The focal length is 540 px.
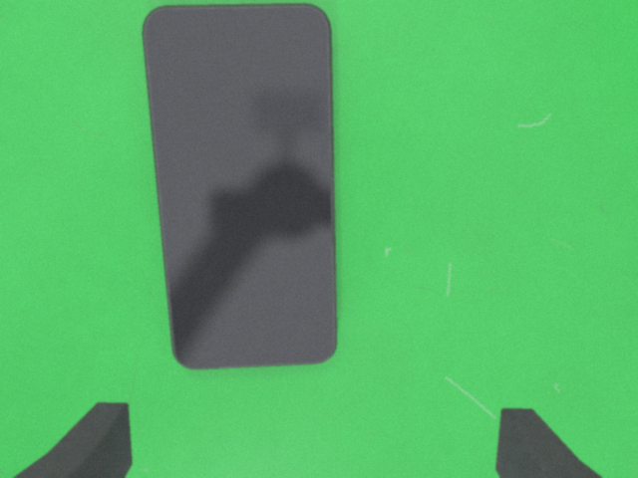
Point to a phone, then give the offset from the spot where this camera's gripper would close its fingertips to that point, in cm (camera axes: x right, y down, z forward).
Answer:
[244, 181], offset (-3.0, -7.1, 9.9)

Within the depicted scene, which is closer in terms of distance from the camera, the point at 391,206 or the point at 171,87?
the point at 171,87

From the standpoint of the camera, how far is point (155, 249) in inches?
9.42

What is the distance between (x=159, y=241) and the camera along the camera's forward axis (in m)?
0.239

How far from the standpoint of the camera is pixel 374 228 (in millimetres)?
243

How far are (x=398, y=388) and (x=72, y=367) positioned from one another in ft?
0.505

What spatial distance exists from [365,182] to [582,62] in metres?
0.106

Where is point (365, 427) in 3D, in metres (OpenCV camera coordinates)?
(0.023, 0.093, 0.265)

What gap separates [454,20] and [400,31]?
23mm

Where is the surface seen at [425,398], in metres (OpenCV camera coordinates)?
(0.052, 0.078, 0.263)

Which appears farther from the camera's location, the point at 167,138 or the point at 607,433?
the point at 607,433

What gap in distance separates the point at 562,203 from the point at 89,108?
211 mm

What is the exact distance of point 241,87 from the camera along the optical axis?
218mm

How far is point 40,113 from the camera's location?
0.733 feet

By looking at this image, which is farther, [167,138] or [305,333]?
[305,333]

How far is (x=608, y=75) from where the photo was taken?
0.233 m

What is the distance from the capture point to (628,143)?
24.0 centimetres

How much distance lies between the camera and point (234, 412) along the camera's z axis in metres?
0.260
